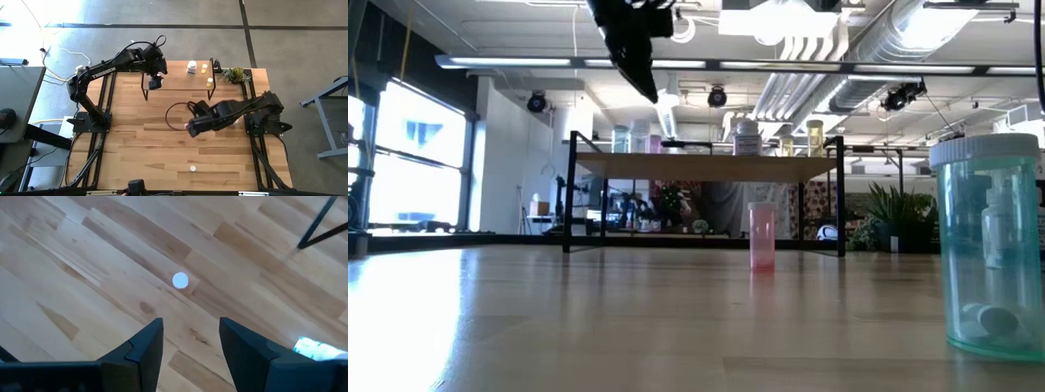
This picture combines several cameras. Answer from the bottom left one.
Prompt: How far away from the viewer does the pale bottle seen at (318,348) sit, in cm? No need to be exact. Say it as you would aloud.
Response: Twenty-eight centimetres.

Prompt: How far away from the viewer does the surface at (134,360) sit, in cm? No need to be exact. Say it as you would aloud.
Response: Six centimetres.

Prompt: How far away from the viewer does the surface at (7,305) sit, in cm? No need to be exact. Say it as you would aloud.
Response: Thirty-eight centimetres.

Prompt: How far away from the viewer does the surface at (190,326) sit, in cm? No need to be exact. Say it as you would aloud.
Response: Thirty-five centimetres.

